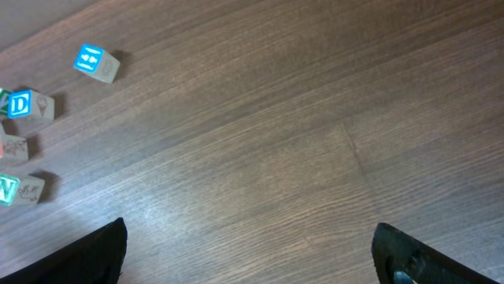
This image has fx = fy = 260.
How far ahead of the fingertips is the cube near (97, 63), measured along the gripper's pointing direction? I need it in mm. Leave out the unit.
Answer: 223
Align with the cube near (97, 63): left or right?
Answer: left
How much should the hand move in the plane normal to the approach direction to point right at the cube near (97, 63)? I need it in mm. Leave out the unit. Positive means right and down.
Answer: (-173, -32)
